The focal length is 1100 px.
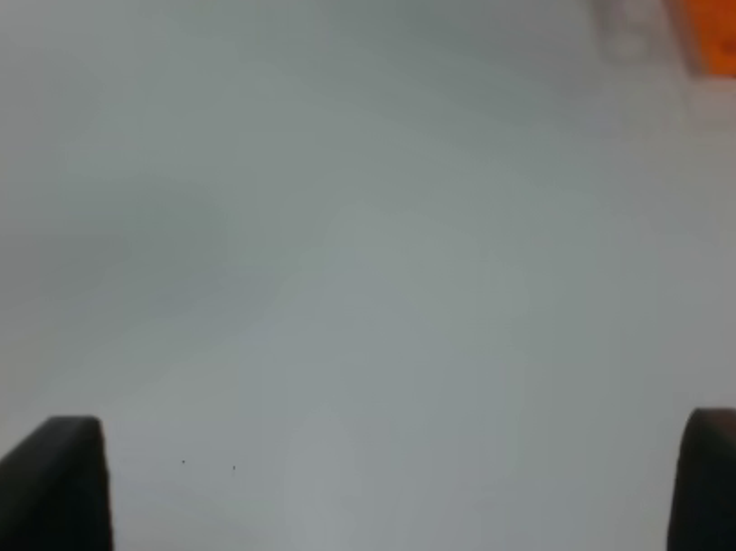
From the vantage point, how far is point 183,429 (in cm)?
35.7

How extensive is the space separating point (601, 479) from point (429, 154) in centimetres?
14.2

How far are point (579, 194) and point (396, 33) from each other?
4.30 inches

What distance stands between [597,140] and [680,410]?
0.119 m

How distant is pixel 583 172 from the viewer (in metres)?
0.426

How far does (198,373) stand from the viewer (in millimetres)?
369

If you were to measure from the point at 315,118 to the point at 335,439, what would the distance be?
13.9 centimetres

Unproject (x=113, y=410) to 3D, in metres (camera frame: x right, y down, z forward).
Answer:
(-0.083, 0.044, 0.359)

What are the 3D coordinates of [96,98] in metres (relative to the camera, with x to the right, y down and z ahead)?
(-0.108, -0.071, 0.435)

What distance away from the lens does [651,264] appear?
403 mm

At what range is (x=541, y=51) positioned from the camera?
463 mm

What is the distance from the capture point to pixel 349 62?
17.86 inches

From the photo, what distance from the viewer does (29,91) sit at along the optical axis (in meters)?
0.435

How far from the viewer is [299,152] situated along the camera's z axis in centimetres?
42.4

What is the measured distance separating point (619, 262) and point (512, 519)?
109mm

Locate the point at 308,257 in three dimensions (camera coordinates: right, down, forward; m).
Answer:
(-0.022, -0.007, 0.397)

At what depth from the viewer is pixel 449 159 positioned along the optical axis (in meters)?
0.426

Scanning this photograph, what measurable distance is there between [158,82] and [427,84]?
0.110 m
